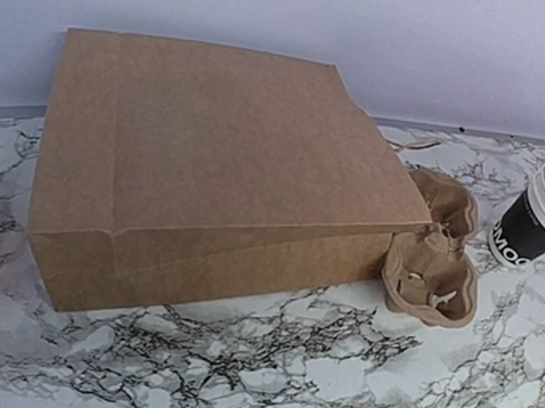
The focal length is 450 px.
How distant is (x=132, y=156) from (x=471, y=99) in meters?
0.56

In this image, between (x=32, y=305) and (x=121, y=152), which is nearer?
(x=121, y=152)

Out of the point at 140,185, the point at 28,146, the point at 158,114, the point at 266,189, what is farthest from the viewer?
the point at 28,146

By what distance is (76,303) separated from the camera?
1.121 ft

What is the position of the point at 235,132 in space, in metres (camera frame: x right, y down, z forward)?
(-0.030, -0.059, 0.369)

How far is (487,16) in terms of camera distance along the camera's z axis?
0.54 metres

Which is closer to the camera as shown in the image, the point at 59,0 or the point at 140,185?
the point at 140,185

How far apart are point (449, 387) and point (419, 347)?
0.05 m

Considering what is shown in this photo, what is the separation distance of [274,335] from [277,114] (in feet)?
0.65

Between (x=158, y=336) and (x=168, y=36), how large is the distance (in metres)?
0.31

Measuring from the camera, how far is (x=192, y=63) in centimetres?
42.6

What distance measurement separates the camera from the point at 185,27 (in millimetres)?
483

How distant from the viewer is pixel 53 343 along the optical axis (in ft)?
1.08

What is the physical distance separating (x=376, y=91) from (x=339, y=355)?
15.25 inches

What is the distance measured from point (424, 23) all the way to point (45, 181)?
0.49 meters

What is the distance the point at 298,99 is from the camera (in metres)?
0.43

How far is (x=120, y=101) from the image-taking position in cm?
35.9

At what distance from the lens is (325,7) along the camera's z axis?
0.50 m

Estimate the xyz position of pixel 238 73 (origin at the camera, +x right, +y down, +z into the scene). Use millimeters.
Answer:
(-34, -129, 433)

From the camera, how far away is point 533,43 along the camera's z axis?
58.7 centimetres

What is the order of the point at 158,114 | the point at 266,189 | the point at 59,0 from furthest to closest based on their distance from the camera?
the point at 59,0, the point at 158,114, the point at 266,189

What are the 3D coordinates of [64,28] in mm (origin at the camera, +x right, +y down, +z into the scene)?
(-233, -200, 445)

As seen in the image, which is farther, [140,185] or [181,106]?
[181,106]
